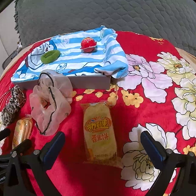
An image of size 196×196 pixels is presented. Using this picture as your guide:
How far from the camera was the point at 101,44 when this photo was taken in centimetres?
28.3

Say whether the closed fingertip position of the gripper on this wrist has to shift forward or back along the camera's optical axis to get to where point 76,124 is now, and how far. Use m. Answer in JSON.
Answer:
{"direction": "forward", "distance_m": 0.019}

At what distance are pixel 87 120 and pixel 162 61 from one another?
0.856 feet

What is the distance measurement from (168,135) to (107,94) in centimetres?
13.3

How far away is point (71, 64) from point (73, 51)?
3.18 inches

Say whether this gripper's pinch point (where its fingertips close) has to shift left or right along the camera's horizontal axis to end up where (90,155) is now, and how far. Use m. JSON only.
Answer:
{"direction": "left", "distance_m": 0.019}

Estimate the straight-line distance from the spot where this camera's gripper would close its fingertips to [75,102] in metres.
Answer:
0.079

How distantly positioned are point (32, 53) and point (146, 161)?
16.81 inches

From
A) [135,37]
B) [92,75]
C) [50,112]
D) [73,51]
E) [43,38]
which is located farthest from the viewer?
[43,38]

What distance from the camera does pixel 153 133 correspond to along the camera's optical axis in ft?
0.375

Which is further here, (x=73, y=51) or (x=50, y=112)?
(x=73, y=51)

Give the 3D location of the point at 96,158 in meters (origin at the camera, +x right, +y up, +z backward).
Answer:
(-0.003, -0.073, -0.095)

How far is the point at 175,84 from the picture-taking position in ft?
0.528

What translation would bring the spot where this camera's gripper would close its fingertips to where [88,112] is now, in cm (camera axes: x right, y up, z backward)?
(-2.3, 2.6, -0.5)

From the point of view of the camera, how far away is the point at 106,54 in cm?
22.6

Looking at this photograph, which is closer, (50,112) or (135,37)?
(50,112)

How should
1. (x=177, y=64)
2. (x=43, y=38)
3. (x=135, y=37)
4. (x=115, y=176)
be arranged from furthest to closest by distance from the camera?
(x=43, y=38) → (x=135, y=37) → (x=177, y=64) → (x=115, y=176)

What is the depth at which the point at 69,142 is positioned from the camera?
5.05 inches

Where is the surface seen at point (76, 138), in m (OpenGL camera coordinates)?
(-0.034, -0.062, -0.131)

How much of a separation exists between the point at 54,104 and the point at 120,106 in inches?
4.02

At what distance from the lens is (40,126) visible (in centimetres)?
13.2

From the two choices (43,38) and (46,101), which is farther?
(43,38)

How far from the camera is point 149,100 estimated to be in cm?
14.4

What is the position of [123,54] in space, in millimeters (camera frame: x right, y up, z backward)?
(44, 79, -151)

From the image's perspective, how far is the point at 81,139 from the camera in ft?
0.424

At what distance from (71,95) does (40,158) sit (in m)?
0.114

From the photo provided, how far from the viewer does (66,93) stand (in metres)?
0.143
